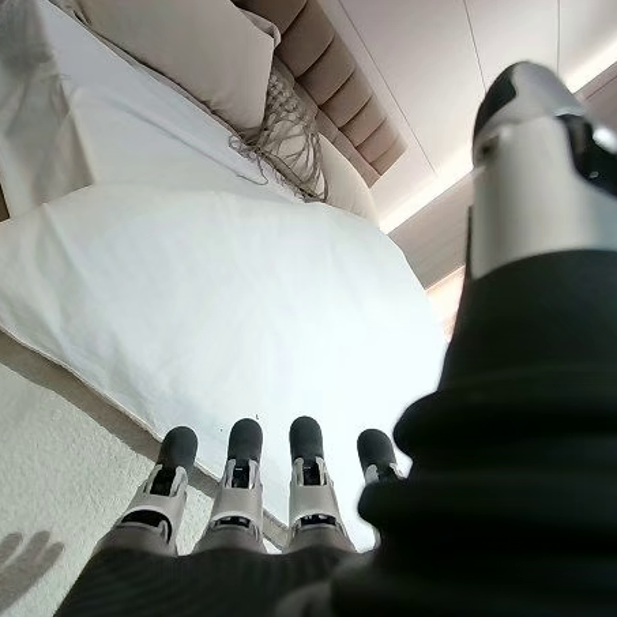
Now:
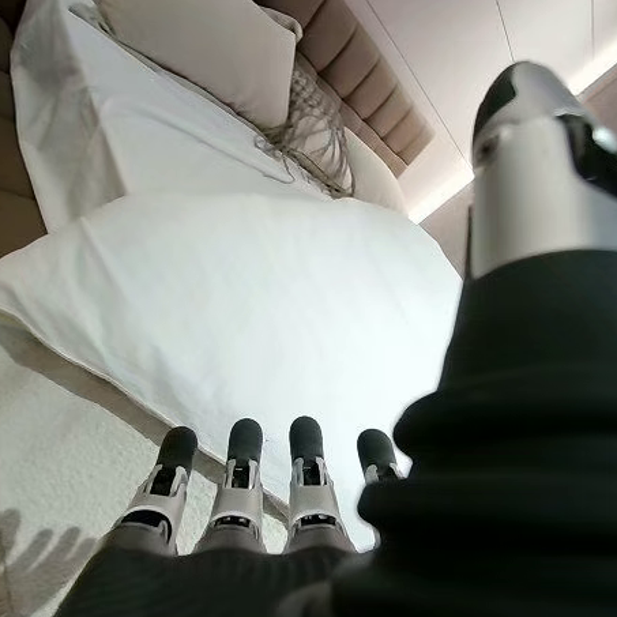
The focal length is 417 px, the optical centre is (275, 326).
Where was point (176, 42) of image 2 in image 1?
[153, 37]
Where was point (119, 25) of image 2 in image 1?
[95, 15]
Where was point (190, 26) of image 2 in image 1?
[168, 22]
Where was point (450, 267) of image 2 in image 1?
[415, 278]
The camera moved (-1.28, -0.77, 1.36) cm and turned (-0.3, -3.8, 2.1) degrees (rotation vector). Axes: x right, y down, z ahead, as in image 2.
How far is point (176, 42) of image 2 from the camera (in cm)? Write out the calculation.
Same point in image 1: (153, 37)
Lens distortion: small
Corrected for the turn = (153, 37) rotated by (0.3, 3.8, -2.1) degrees = (172, 43)
Disparity in x = 172 - 176 = -4 px, too small to triangulate
Depth ≈ 97.1 cm
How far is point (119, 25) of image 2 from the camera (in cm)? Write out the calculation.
Same point in image 1: (95, 15)
Lens distortion: small
Corrected for the turn = (95, 15) rotated by (0.3, 3.8, -2.1) degrees = (115, 26)
Disparity in x = 115 - 119 = -4 px, too small to triangulate
Depth ≈ 89.2 cm
